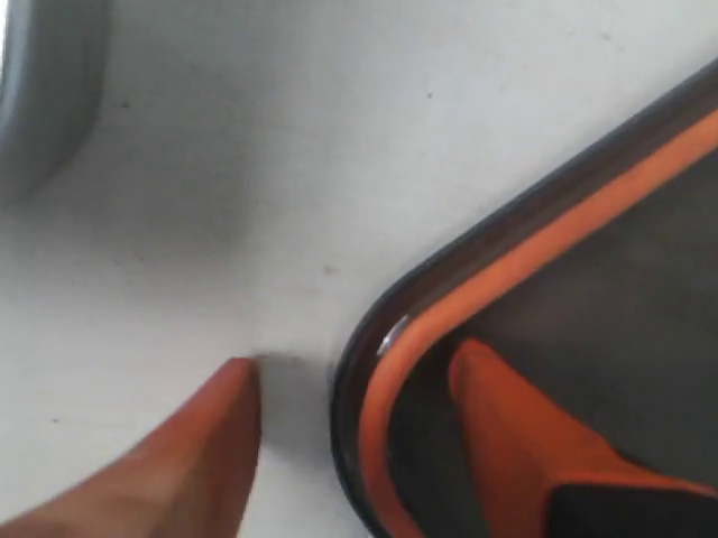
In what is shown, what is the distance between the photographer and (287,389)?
0.433ft

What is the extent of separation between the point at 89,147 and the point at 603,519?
0.114 m

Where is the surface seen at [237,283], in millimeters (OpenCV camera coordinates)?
(-28, 9, 127)

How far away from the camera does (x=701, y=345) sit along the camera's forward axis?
133mm

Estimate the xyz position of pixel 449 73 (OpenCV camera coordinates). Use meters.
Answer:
(0.021, -0.039, 0.125)

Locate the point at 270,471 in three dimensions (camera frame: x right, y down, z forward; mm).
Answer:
(-21, 55, 135)

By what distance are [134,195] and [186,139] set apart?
0.017m

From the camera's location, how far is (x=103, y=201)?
121mm

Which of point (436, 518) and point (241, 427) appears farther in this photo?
point (436, 518)

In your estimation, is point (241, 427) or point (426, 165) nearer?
point (241, 427)

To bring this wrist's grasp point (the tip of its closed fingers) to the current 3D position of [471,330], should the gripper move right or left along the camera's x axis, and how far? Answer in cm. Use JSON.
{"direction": "right", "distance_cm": 2.4}

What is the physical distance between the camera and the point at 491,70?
0.126 meters

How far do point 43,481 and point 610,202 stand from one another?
13.9 centimetres

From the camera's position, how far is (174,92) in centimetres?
12.0

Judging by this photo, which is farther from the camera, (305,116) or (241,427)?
(305,116)

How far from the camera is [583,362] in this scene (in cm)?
13.2

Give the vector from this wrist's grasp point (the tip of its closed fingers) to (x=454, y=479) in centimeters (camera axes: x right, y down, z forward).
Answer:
(2.1, 2.1, 1.0)

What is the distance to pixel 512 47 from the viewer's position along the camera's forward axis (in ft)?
0.412

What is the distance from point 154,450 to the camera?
8.1 cm

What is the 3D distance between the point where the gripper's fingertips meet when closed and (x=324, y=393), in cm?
1.6

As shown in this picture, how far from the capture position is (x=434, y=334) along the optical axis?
0.109 m

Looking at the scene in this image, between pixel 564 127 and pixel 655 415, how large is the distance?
7.3 centimetres

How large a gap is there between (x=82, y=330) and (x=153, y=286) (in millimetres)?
18

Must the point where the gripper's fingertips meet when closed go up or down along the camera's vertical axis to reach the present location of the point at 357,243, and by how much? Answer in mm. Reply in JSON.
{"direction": "up", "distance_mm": 34}

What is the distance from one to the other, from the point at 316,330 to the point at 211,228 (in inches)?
1.34
